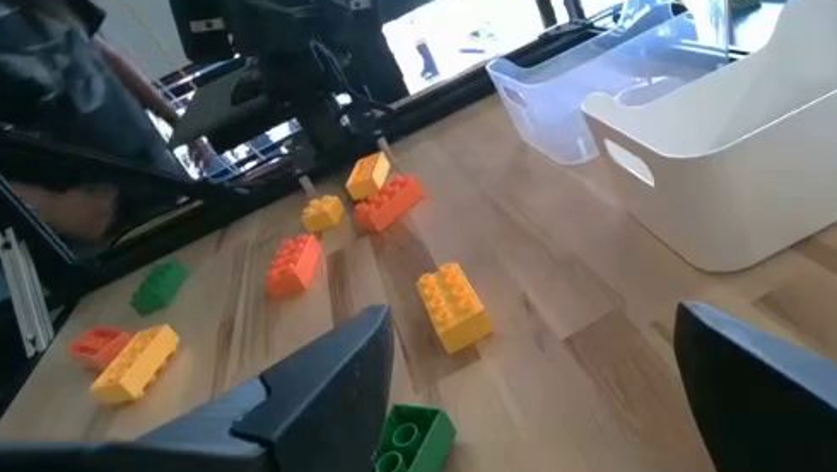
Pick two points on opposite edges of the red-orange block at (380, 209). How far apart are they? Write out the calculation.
True size ≈ 7.2 cm
Opposite edges: (359, 226), (418, 180)
Apparent size = √((418 - 359)² + (226 - 180)²) = 75 px
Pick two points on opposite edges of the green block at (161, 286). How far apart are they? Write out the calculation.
True size ≈ 6.5 cm
Opposite edges: (140, 314), (179, 264)
Apparent size = √((179 - 140)² + (314 - 264)²) = 63 px
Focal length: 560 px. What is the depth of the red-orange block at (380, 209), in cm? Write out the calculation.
Distance from the camera = focal length · true size / apparent size = 560 · 7.2 / 75 = 53.8 cm
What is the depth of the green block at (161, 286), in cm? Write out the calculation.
Distance from the camera = focal length · true size / apparent size = 560 · 6.5 / 63 = 57.8 cm
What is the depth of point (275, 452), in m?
0.06
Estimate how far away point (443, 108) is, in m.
0.75
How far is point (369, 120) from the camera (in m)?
0.74
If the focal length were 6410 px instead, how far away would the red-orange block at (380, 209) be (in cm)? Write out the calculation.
Distance from the camera = focal length · true size / apparent size = 6410 · 7.2 / 75 = 615.4 cm
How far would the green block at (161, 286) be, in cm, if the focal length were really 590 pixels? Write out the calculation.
Distance from the camera = focal length · true size / apparent size = 590 · 6.5 / 63 = 60.9 cm
